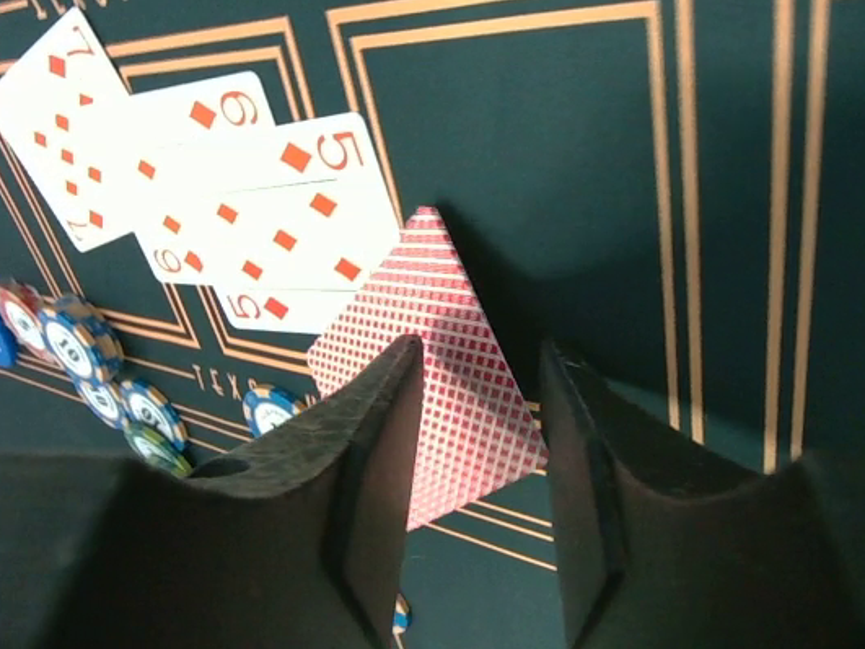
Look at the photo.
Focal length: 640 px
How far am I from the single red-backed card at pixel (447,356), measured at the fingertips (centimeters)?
1.2cm
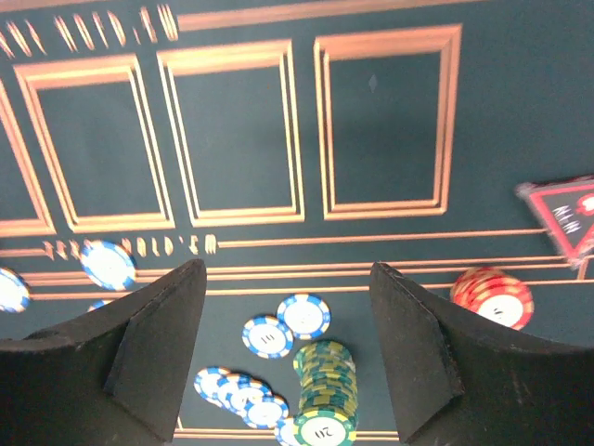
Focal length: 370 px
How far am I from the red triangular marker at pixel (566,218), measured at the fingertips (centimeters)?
18.7cm
